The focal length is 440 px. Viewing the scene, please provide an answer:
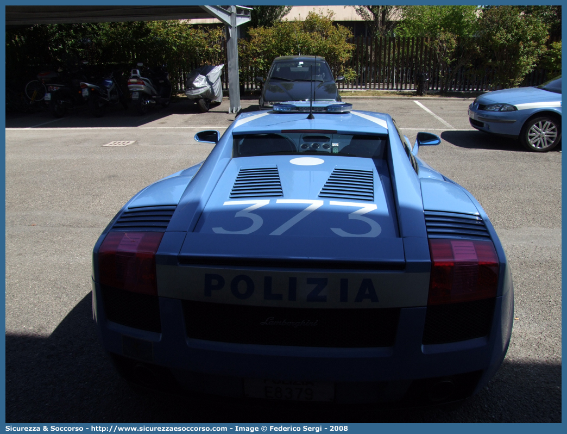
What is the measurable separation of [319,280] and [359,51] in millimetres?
17571

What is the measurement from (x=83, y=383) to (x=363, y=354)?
1.57m

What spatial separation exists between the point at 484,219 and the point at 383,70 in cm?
1697

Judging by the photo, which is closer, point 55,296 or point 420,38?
point 55,296

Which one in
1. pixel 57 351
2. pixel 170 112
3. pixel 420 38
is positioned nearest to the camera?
pixel 57 351

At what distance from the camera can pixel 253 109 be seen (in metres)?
12.6

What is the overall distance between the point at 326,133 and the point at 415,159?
0.79 m

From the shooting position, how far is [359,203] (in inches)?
83.9

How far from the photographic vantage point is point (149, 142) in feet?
29.9

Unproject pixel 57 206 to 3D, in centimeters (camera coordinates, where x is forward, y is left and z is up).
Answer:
(526, 272, 12)

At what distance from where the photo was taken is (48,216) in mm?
4945

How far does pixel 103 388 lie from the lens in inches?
91.0

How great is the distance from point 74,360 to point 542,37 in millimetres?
17435

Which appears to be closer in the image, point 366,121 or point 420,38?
point 366,121

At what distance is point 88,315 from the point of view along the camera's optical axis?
2.99 metres

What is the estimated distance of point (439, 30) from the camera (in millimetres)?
16562

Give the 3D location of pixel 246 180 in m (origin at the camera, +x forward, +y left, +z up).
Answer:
(2.44, 0.20, 0.20)

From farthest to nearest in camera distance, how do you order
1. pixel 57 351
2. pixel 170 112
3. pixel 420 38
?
pixel 420 38
pixel 170 112
pixel 57 351

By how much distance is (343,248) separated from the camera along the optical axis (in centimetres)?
169

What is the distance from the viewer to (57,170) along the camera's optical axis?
7008 millimetres

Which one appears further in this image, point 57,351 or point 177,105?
point 177,105

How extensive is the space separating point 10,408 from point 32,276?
163 cm

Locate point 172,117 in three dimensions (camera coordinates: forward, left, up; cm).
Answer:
(1238, 313, 281)
